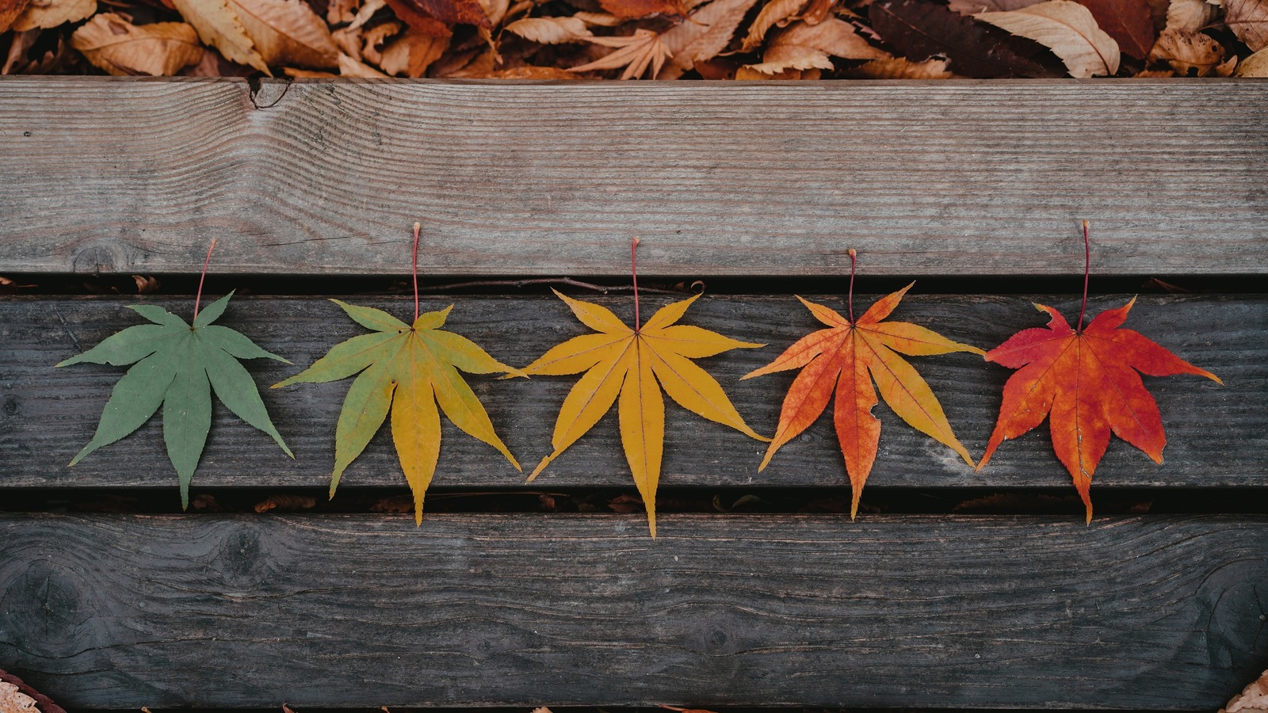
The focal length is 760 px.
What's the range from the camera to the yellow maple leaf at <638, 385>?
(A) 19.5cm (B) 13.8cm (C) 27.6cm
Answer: (C) 27.6cm
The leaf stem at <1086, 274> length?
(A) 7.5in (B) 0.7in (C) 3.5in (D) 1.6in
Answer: (D) 1.6in
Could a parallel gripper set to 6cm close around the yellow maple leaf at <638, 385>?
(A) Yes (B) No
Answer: (B) No
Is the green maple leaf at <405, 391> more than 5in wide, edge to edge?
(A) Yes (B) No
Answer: (B) No
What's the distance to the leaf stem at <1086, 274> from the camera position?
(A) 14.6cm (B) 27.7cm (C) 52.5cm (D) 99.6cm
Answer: (B) 27.7cm
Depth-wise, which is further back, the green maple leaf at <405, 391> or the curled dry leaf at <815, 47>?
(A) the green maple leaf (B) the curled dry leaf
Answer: (B) the curled dry leaf
